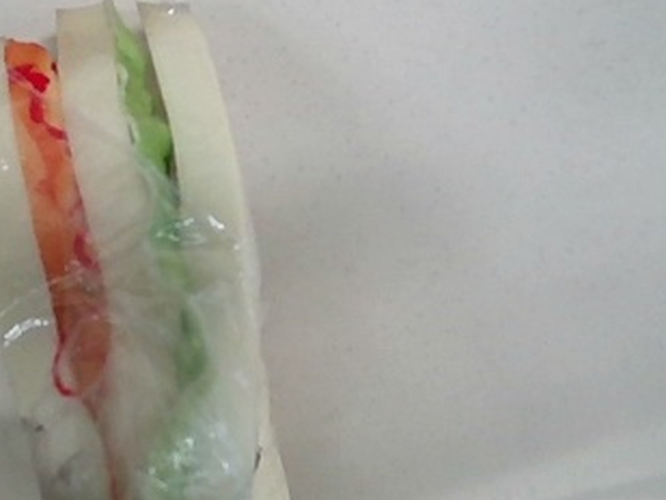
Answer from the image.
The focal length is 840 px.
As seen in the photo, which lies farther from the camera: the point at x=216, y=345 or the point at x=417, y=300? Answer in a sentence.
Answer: Of the point at x=216, y=345 and the point at x=417, y=300, the more distant from the viewpoint is the point at x=417, y=300.
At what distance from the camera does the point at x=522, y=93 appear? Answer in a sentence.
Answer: From the viewpoint of this photo, the point at x=522, y=93 is 20.4 cm away.
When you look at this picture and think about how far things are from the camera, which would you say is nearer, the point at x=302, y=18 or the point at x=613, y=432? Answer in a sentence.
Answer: Of the point at x=302, y=18 and the point at x=613, y=432, the lower depth value goes to the point at x=302, y=18.
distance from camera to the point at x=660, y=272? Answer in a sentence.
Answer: From the lens, the point at x=660, y=272 is about 22.1 cm away.
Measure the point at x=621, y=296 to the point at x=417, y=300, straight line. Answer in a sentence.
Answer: The vector from the point at x=621, y=296 to the point at x=417, y=300 has a length of 5.2 cm.
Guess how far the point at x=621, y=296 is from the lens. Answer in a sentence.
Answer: The range from the camera to the point at x=621, y=296 is 22.2 cm.
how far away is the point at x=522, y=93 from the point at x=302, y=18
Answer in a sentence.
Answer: The distance of the point at x=302, y=18 from the point at x=522, y=93 is about 5.5 cm.
